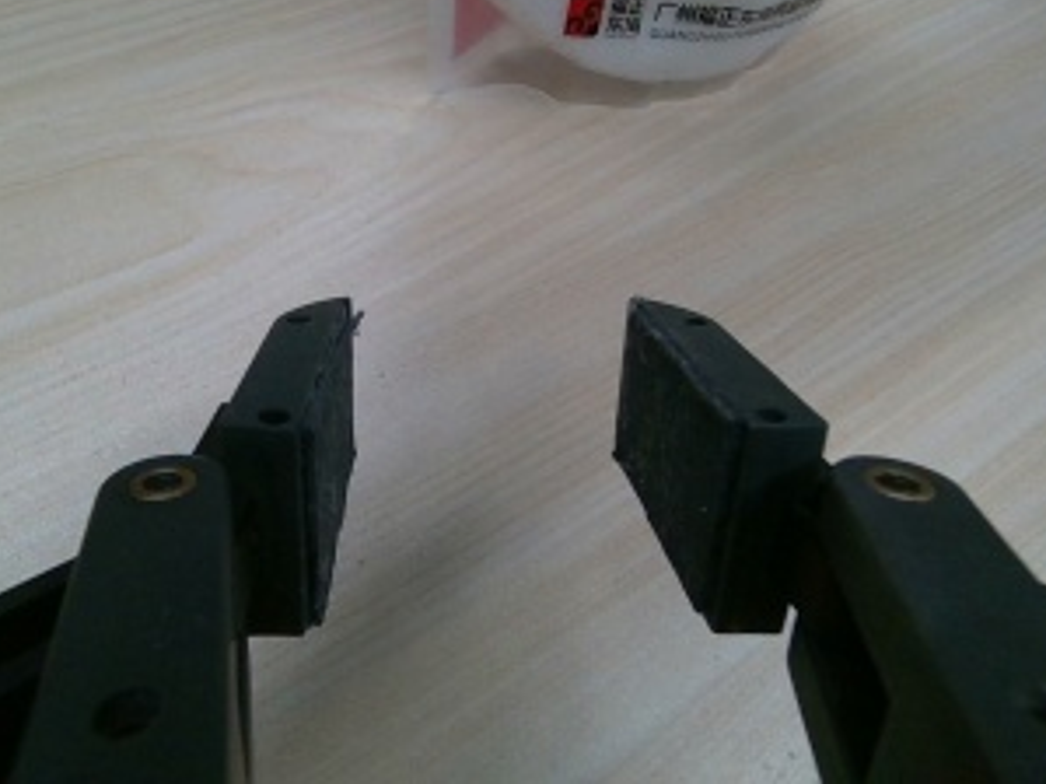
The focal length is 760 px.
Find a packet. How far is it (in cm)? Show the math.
Location: (648, 15)
Edge pixels: (435, 19), (806, 19)
Span in the image = 806 - 435 = 371 px
Real span ≈ 9.0 cm
Distance from the camera = focal length · real span / span in the image = 760 · 9.0 / 371 = 18.4 cm
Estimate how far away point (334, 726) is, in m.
0.119
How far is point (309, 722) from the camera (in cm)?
11.9
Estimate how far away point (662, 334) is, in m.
0.098
